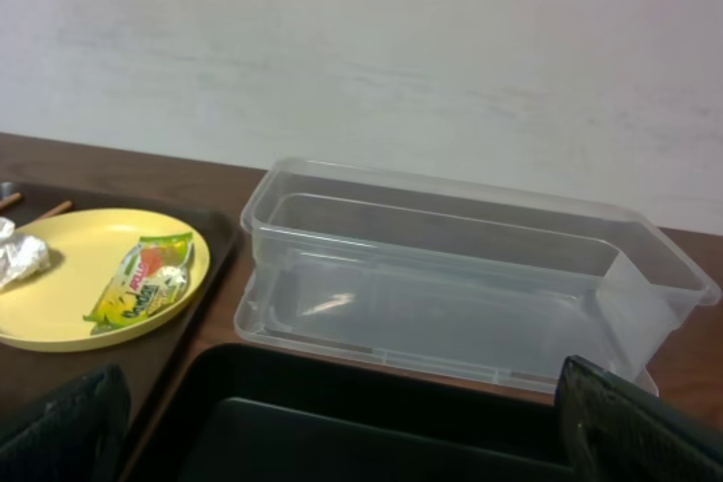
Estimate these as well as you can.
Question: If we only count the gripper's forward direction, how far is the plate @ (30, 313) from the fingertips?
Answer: Approximately 19.6 cm.

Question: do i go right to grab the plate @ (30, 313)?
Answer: No

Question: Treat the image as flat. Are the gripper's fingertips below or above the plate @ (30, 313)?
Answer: Below.

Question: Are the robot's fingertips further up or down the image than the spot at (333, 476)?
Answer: Up.

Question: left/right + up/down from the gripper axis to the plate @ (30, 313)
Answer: Left: 22.8 cm, then down: 11.4 cm.

